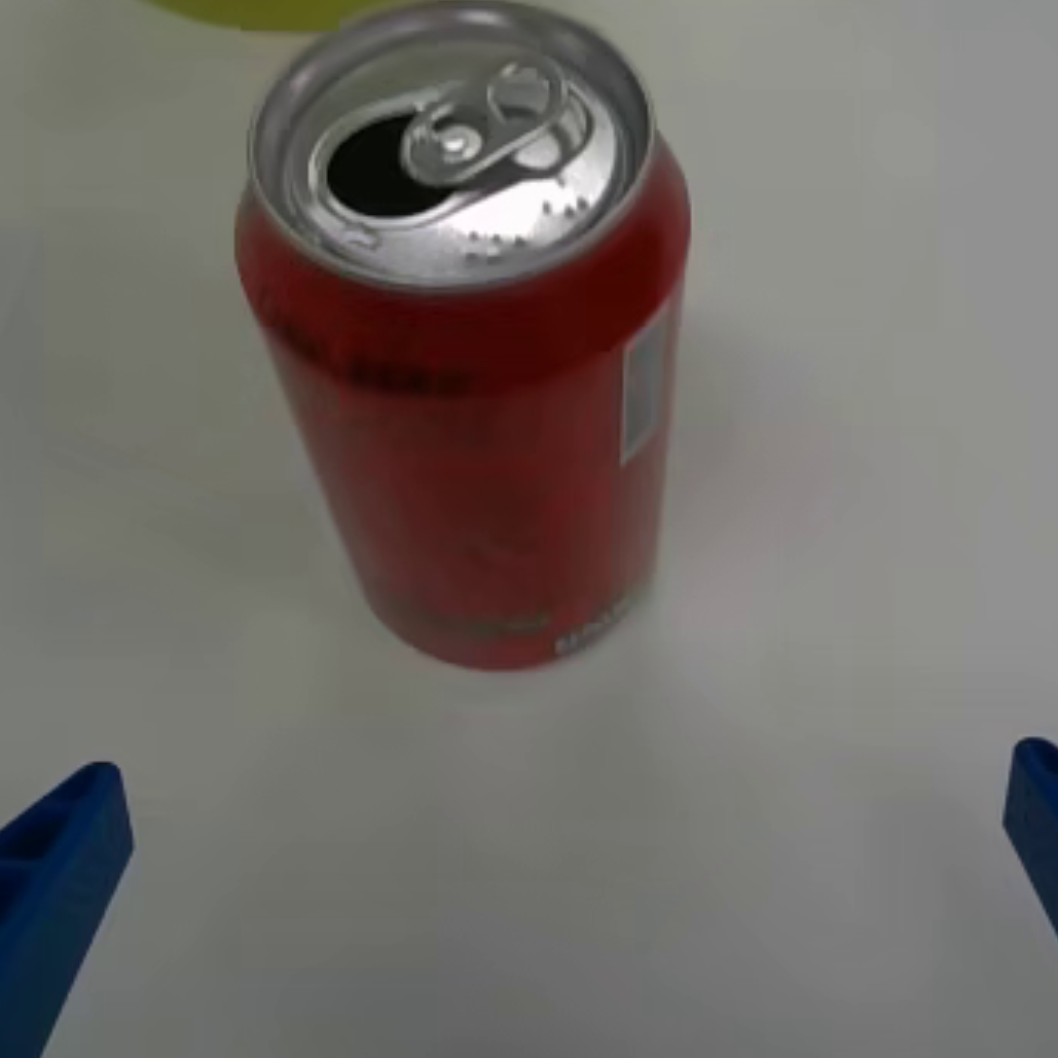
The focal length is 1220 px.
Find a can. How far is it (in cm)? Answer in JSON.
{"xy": [470, 285], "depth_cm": 14.8}
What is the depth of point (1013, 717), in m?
0.244
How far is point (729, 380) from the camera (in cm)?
28.9
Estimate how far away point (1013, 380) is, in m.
0.288
